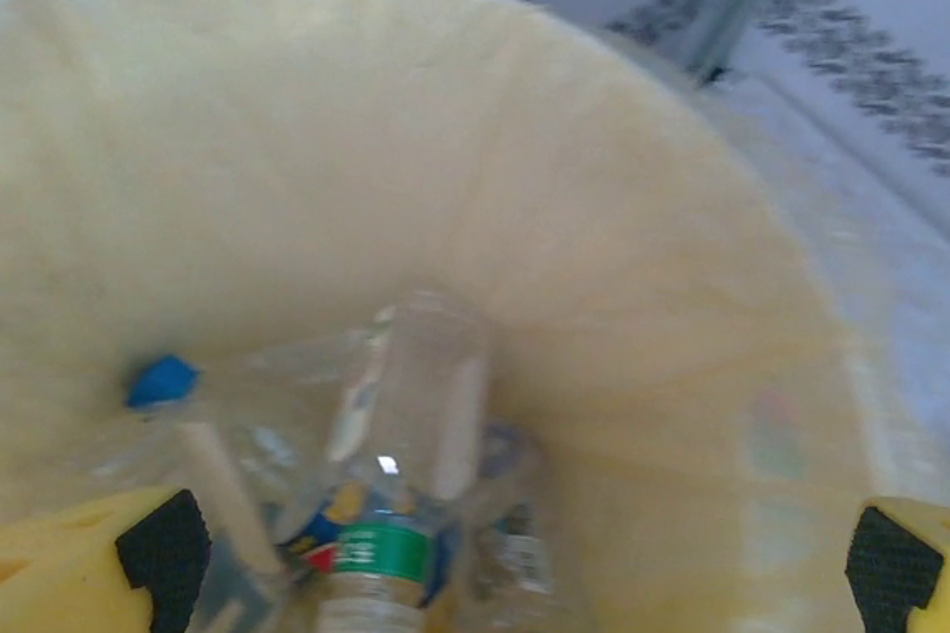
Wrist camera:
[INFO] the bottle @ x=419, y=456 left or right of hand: left
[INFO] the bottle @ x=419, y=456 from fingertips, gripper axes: 47 mm left, then 125 mm down, then 161 mm forward
